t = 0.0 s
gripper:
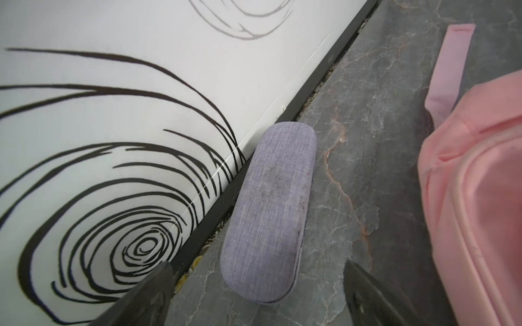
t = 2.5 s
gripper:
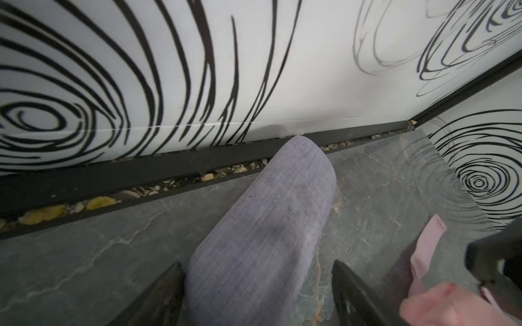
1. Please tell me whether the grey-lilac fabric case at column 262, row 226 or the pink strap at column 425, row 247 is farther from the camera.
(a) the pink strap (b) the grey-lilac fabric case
a
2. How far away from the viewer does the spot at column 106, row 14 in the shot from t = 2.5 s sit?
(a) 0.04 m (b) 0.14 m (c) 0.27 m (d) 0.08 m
d
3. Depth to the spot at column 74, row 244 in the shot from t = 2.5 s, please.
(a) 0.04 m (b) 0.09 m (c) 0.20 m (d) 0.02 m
b
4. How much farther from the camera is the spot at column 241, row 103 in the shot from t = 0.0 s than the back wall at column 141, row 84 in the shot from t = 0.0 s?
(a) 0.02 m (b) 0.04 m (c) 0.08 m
c
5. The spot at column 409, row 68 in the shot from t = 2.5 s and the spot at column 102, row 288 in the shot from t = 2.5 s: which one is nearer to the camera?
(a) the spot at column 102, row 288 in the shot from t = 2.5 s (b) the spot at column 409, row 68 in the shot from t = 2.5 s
a
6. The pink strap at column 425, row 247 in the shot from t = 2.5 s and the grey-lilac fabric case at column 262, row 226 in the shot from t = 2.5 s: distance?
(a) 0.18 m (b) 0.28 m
b
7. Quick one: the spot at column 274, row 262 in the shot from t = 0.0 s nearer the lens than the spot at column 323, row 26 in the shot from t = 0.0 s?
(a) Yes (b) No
a
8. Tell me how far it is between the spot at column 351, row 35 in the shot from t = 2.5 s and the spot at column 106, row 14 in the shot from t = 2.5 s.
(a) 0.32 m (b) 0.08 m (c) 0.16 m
c
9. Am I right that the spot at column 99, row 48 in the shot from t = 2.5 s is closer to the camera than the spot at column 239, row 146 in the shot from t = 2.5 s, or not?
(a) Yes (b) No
a
